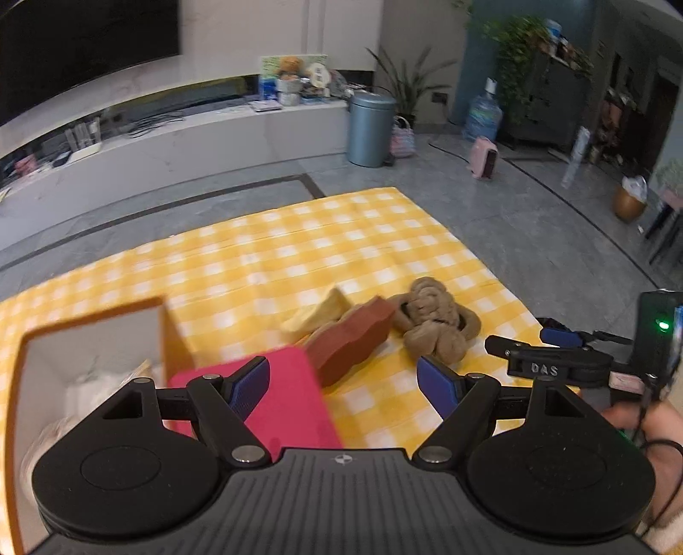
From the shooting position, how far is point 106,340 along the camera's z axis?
27.2 cm

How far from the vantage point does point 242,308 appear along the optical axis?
406 millimetres

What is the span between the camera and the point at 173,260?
46.4cm

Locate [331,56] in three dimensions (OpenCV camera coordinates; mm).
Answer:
(-62, -1277, 1456)

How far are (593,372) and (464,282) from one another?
30.7 cm

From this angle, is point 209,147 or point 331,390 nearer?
point 331,390

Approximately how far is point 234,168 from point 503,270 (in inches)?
52.16

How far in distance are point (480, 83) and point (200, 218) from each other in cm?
217.2

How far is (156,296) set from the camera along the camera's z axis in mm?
269

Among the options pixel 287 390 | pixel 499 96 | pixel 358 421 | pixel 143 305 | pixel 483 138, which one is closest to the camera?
pixel 287 390

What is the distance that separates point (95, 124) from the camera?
1.083 metres

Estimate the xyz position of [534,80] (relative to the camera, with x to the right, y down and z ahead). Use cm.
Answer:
(141.3, -151.3, 167.2)

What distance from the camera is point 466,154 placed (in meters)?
1.887

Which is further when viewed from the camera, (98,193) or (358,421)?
(98,193)

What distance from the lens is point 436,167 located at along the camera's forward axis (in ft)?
5.452

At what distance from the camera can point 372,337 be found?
0.332m

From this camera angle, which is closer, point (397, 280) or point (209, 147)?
point (397, 280)

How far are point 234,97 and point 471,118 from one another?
1637mm

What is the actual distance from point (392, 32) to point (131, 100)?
4.996 ft

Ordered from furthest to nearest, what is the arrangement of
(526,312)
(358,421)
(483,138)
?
(483,138)
(526,312)
(358,421)

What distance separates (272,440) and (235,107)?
5.543ft

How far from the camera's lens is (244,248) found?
1.609ft

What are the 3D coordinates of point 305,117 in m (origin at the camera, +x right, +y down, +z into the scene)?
(-0.192, -0.848, 1.455)
